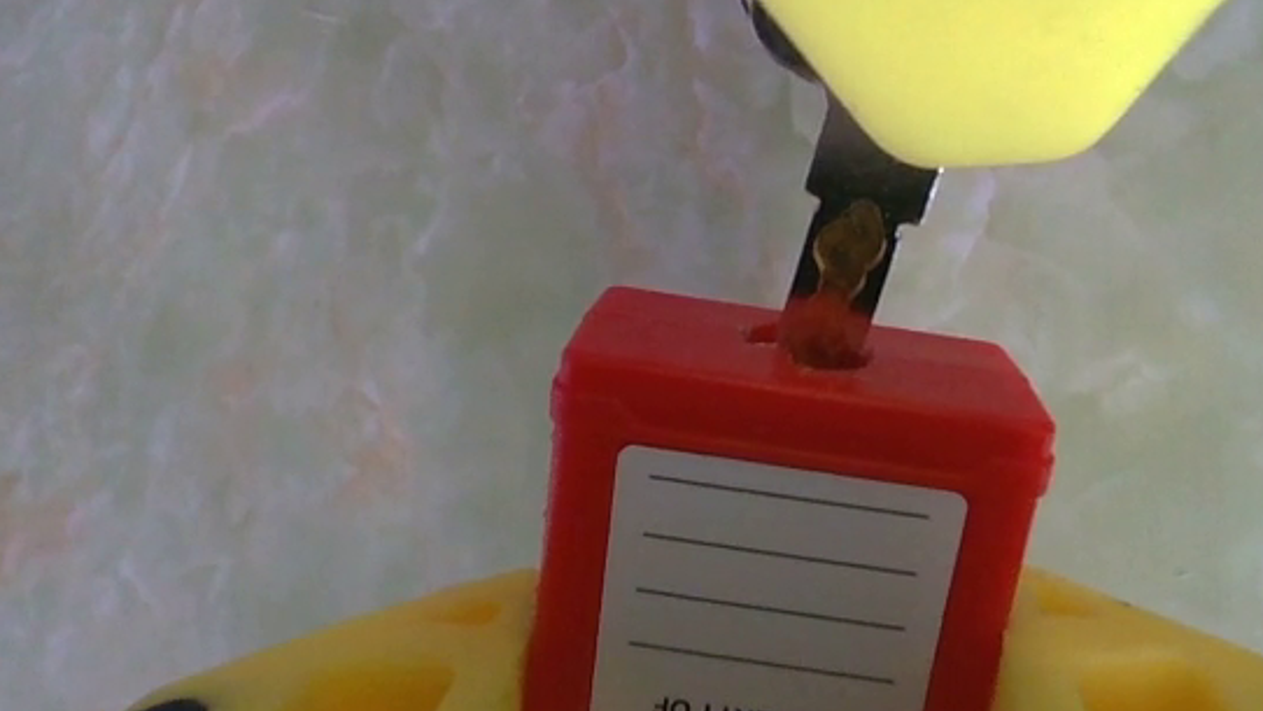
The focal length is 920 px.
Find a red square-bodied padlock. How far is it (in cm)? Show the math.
Location: (781, 562)
Endpoints: (545, 553), (1011, 602)
Span in pixels = √((1011 − 545)² + (602 − 553)²) = 469 px
Real span ≈ 3.6 cm
Distance = focal length × real span / span in pixels = 920 × 3.6 / 469 = 7.1 cm
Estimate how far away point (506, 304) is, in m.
0.27
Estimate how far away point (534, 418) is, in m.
0.26
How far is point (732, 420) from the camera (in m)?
0.07
